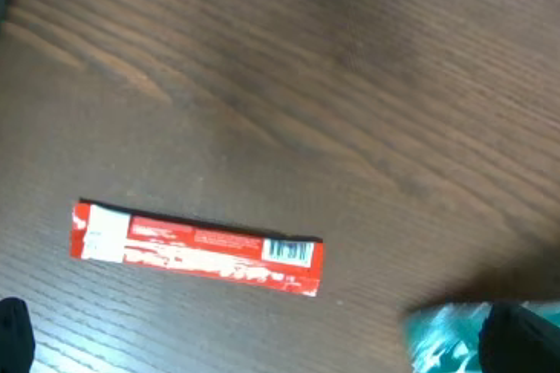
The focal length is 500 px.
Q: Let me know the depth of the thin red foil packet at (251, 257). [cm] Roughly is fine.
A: 32
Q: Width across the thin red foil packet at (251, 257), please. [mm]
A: 32
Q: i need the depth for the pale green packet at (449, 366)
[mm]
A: 310
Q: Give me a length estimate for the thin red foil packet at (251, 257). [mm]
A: 160
